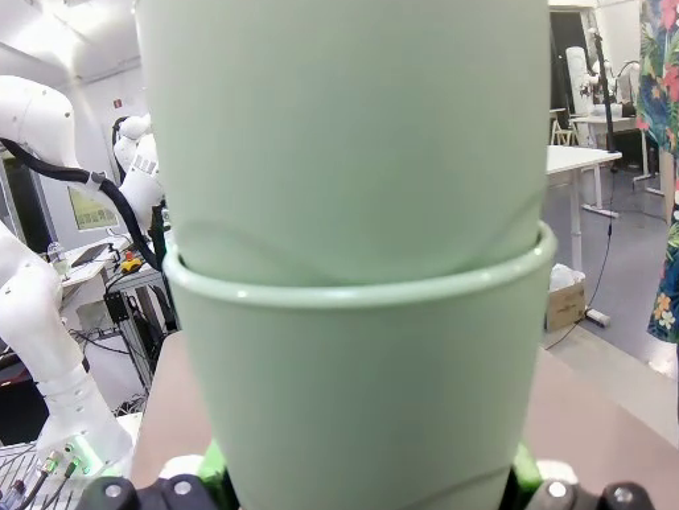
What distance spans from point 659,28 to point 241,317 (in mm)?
819

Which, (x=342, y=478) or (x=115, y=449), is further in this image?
(x=115, y=449)

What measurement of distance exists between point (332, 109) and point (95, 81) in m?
5.632

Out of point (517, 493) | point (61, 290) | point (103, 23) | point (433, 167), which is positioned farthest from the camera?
point (103, 23)

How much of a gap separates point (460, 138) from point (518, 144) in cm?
1.1

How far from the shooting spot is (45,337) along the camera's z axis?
686 mm

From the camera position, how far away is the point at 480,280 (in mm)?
67

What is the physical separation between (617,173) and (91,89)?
5.846 meters

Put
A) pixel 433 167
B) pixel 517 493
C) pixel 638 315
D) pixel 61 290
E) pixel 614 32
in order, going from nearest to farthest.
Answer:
pixel 433 167, pixel 517 493, pixel 61 290, pixel 638 315, pixel 614 32

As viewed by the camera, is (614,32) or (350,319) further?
(614,32)

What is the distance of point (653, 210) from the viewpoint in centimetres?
365.6

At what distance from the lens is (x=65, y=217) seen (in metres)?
3.313

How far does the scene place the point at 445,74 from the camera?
59 millimetres

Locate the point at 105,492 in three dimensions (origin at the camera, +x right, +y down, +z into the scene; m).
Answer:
(-0.051, 0.051, 0.085)

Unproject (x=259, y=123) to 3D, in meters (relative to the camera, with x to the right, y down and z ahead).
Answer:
(-0.011, -0.018, 0.061)

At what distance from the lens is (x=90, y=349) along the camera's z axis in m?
2.276

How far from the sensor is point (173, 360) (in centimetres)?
87.8

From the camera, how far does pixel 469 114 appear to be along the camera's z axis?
0.201ft

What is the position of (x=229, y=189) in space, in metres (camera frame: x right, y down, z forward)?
(-0.016, -0.009, 0.066)

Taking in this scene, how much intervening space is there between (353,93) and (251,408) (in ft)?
0.174

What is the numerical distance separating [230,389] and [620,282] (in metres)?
3.066

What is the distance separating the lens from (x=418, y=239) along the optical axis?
65 millimetres

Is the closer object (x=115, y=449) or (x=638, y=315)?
(x=115, y=449)
